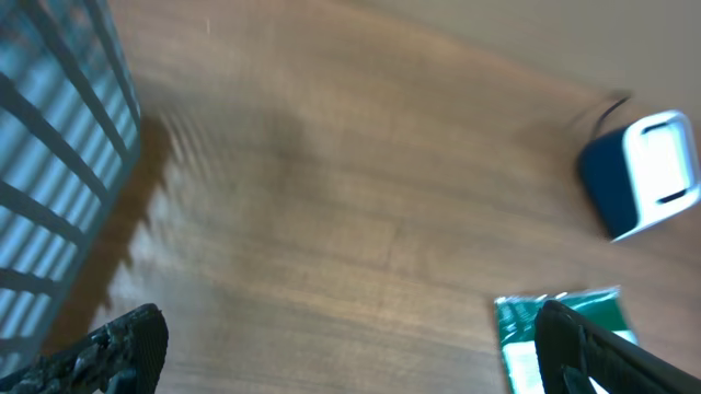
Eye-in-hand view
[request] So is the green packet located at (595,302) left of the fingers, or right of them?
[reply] Right
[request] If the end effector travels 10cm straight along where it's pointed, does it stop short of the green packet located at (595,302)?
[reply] Yes
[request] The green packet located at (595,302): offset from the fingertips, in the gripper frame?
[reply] 25.0cm to the right, 18.2cm down and 20.5cm forward
